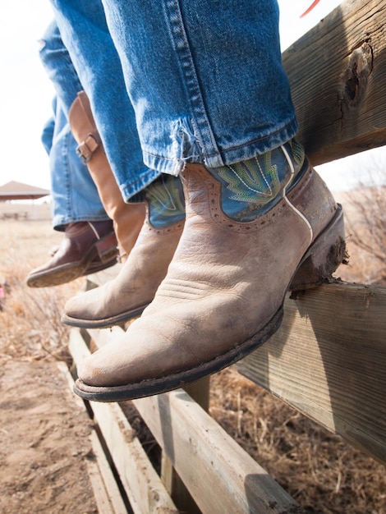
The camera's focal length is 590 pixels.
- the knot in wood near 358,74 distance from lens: 609 millimeters
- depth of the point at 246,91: 574 millimeters
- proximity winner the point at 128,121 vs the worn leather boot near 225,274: the worn leather boot near 225,274
